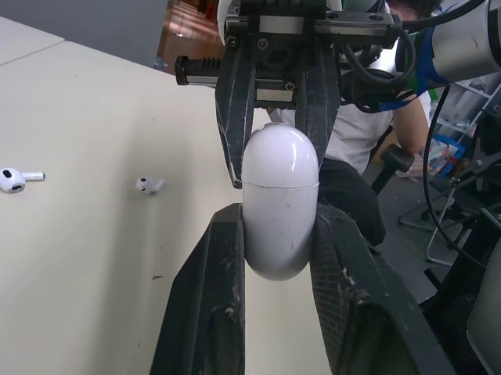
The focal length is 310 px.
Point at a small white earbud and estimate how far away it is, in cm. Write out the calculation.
Location: (145, 183)
Edges: (135, 183), (160, 187)
Span in pixels = sqrt((160 - 135)^2 + (187 - 183)^2) = 25 px
Physical span: about 2.1 cm
Distance = focal length * physical span / span in pixels = 310 * 2.1 / 25 = 26.0 cm
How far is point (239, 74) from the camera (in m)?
0.135
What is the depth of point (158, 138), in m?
0.359
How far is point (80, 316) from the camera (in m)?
0.165
